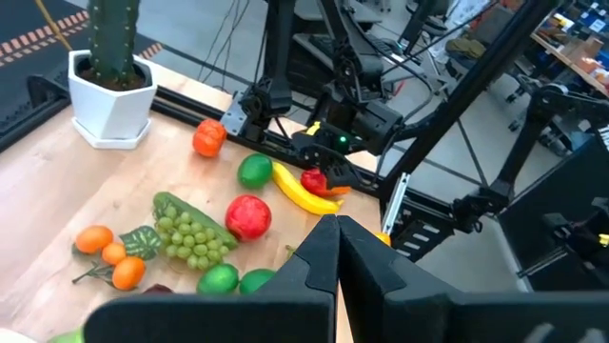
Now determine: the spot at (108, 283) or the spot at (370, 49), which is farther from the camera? the spot at (370, 49)
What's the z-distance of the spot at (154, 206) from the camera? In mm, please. 537 mm
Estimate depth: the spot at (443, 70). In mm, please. 4327 mm
